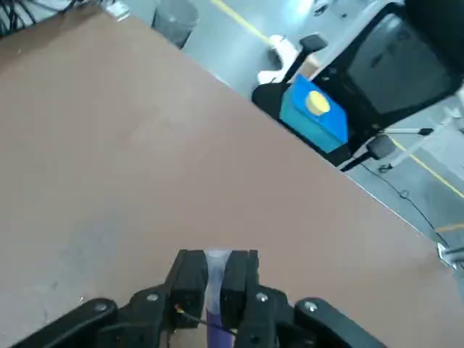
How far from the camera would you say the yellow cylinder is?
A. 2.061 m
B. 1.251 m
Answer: B
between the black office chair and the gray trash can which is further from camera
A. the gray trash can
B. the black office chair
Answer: A
